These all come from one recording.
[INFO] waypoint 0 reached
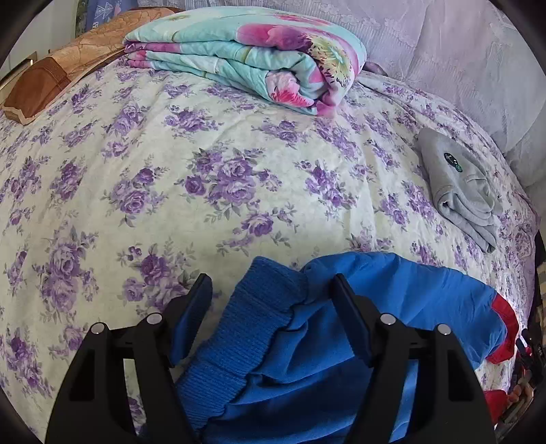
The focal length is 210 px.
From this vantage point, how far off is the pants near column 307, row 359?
~91 mm.
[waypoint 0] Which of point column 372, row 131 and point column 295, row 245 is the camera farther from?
Point column 372, row 131.
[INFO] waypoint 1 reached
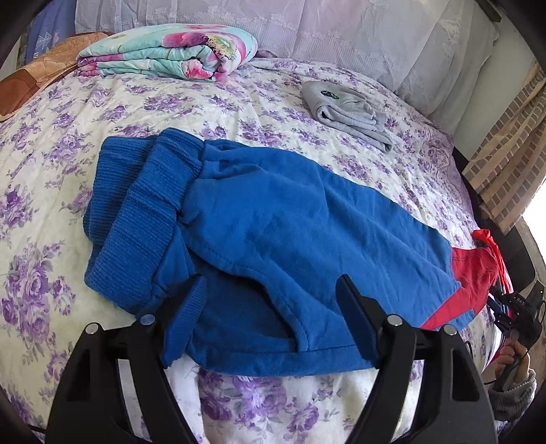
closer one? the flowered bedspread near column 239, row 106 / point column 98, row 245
Point column 98, row 245.
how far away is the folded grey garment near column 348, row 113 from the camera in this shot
~411 mm.
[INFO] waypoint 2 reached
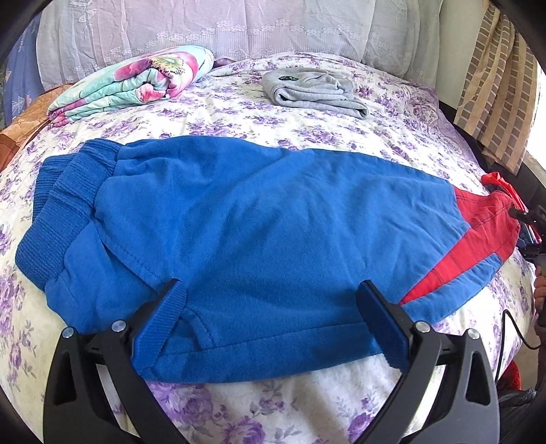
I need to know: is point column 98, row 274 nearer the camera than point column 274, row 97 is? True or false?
True.
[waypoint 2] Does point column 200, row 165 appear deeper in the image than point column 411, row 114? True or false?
False.
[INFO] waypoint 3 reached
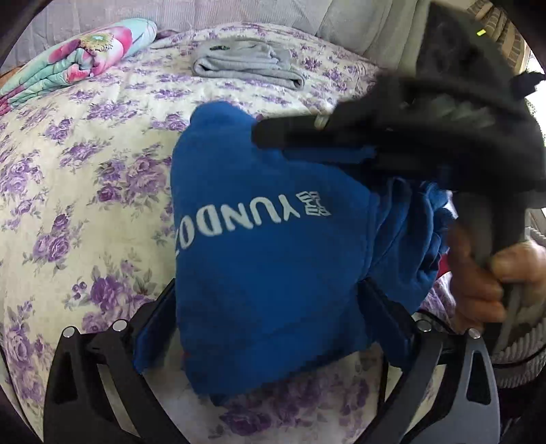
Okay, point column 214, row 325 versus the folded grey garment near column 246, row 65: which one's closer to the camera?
Point column 214, row 325.
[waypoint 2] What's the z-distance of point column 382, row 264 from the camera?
~121 mm.
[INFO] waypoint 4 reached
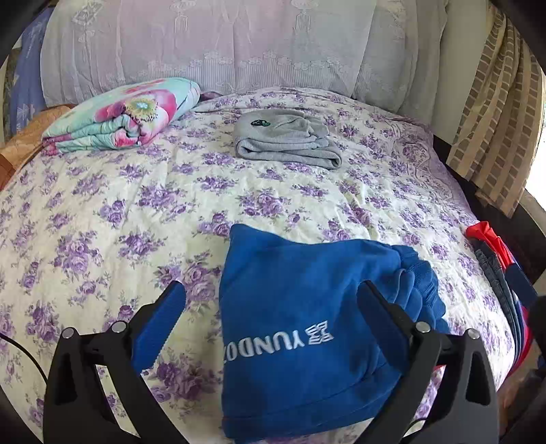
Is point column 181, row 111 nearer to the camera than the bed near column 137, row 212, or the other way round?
The bed near column 137, row 212.
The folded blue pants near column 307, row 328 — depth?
~133 mm.
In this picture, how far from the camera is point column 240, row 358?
~113 mm.
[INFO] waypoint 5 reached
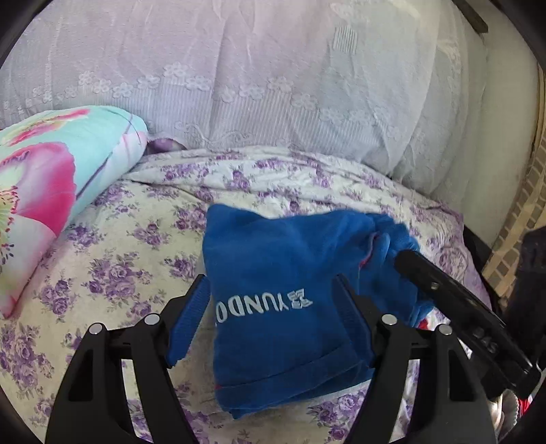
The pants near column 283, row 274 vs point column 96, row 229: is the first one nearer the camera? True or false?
True.
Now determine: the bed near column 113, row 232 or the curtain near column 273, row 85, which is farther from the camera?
The curtain.
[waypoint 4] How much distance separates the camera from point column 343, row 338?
~130 mm.
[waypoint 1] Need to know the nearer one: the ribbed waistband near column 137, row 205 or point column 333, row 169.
The ribbed waistband near column 137, row 205.
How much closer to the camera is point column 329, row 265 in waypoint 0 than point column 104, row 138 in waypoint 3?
35 mm.
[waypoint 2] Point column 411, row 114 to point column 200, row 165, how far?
~852 mm.
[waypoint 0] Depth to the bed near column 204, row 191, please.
~154 mm.
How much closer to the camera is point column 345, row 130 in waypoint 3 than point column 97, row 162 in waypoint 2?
30 mm.
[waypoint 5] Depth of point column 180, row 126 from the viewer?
~383 mm.
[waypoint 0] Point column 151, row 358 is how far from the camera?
~50 mm.
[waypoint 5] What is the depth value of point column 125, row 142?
~279 mm.
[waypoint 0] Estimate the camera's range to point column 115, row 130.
~159 mm.
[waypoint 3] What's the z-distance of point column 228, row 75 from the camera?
~329 mm.
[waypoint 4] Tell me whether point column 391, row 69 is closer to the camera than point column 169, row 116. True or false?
False.
